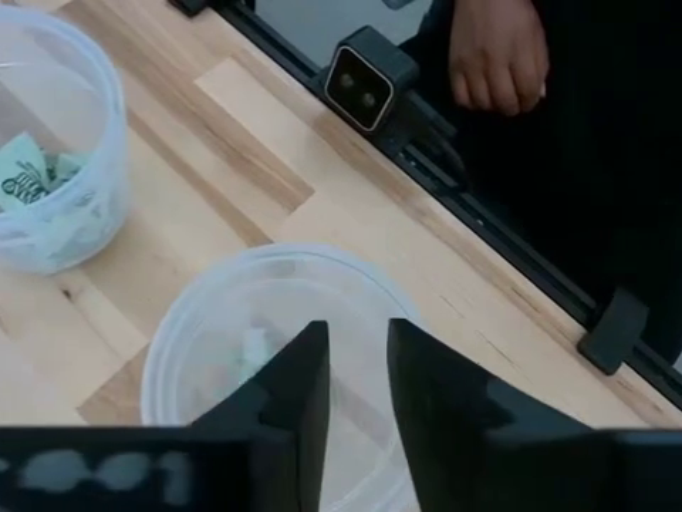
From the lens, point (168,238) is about 26 cm away.
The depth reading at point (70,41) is 19 cm.
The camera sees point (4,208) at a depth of 22 cm.
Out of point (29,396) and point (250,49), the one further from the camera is point (250,49).
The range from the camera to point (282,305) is 18 cm.
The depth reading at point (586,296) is 30 cm.
